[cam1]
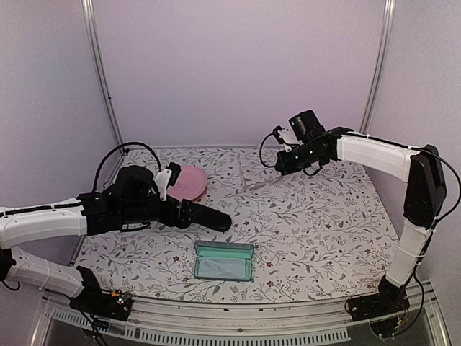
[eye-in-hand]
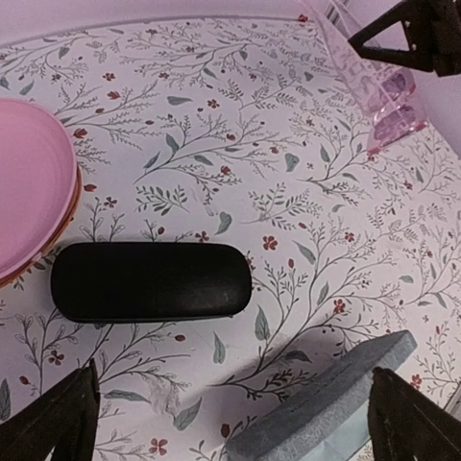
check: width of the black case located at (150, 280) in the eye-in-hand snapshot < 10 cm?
yes
